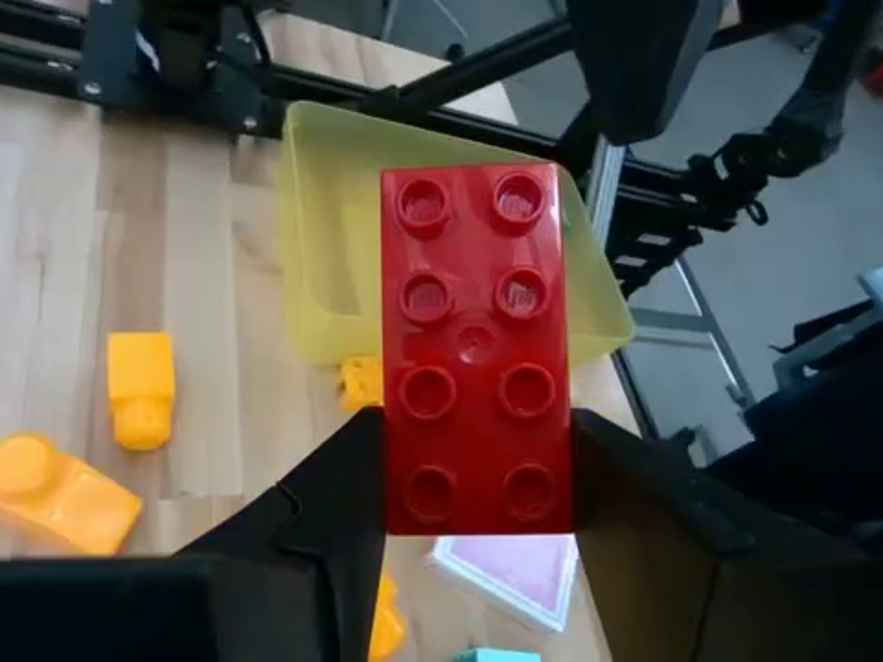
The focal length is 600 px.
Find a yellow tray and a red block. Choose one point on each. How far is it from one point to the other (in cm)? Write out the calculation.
Yellow tray: pixel (343, 146), depth ≈ 46.6 cm
Red block: pixel (473, 285), depth ≈ 10.2 cm
Gap across the image ≈ 15.9 cm
Depth gap = 46.6 - 10.2 = 36.4 cm
Distance = sqrt(gap across the image^2 + depth gap^2) = sqrt(15.9^2 + 36.4^2) = 39.7 cm
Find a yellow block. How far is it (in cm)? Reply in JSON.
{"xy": [48, 495], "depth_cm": 25.5}
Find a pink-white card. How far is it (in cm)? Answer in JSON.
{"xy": [519, 567], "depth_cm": 35.7}
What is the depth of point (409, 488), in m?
0.10
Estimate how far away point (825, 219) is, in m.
3.14
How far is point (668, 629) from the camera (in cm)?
6.7
